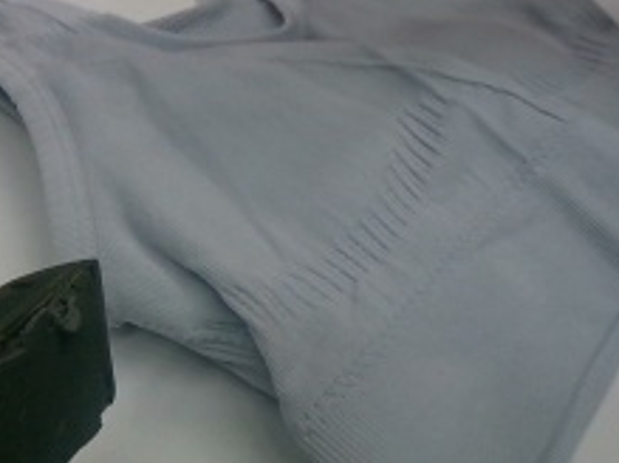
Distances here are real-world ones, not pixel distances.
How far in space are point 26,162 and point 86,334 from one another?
0.202 metres

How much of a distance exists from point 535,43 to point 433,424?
0.218 meters

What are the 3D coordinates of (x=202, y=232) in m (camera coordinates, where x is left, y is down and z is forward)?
(0.031, 0.001, 0.183)

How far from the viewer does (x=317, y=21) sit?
30.2cm

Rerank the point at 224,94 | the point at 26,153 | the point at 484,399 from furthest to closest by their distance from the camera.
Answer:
the point at 26,153, the point at 224,94, the point at 484,399

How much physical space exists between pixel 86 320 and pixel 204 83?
0.154m

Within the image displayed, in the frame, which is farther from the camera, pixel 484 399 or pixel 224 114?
pixel 224 114

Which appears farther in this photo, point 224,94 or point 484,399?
point 224,94

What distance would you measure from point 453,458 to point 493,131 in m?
0.115

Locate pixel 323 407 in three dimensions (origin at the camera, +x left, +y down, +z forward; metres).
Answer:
(-0.004, 0.045, 0.154)

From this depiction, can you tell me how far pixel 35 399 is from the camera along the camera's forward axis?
71mm

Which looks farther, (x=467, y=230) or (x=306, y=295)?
(x=467, y=230)

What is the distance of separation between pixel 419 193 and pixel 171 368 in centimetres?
9.8

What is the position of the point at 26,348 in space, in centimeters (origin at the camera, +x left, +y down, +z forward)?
(3.1, 1.3, 7.0)

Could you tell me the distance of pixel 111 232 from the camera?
0.605ft

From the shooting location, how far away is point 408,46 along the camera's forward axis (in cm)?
28.2

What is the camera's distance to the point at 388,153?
0.210m

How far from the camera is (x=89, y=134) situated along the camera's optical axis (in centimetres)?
20.6

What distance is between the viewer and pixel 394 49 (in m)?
0.236

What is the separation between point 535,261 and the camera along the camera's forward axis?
0.652 feet

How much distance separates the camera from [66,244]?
18.3 centimetres

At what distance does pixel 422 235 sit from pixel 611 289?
71 millimetres

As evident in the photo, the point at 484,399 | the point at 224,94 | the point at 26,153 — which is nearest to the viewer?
the point at 484,399
